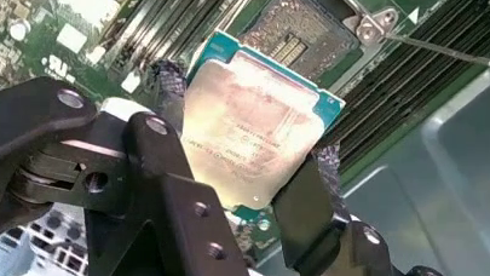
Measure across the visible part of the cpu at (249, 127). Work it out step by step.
Physical span ≈ 4.3 cm
Opposite edges: (188, 81), (300, 165)
Span in pixels = sqrt((300 - 188)^2 + (165 - 81)^2) = 140 px
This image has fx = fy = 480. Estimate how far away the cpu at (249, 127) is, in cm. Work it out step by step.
Distance = focal length * physical span / span in pixels = 480 * 4.3 / 140 = 14.7 cm
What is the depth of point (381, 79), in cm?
26.2
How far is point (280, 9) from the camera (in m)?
0.244
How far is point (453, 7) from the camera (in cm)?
24.0
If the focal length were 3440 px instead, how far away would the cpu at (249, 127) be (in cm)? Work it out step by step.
Distance = focal length * physical span / span in pixels = 3440 * 4.3 / 140 = 105.7 cm
